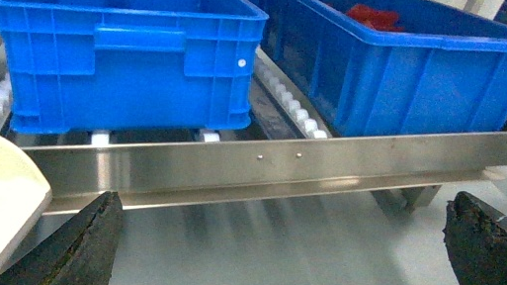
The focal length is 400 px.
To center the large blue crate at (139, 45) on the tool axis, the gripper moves 12.9 cm left and 7.5 cm down.
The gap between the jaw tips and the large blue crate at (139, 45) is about 39.8 cm.
